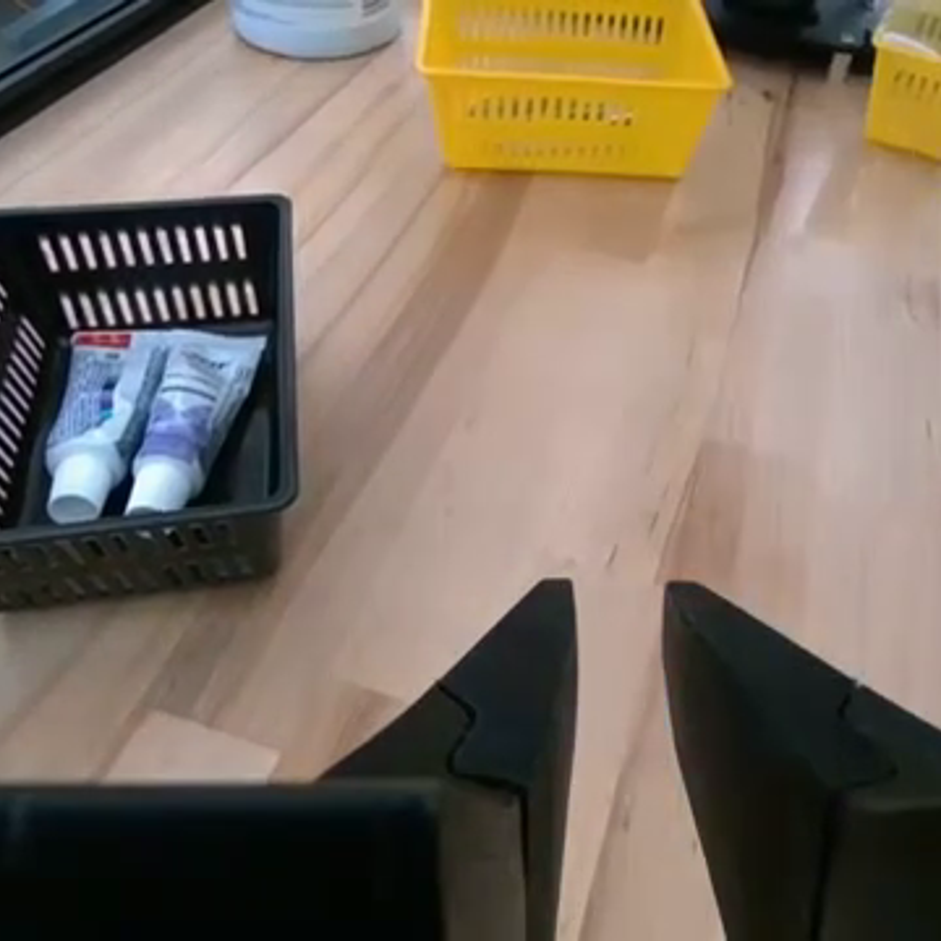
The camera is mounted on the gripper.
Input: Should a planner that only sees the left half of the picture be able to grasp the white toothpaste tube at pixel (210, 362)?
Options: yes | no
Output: yes
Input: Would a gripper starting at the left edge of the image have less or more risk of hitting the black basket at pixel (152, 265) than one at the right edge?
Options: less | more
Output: more
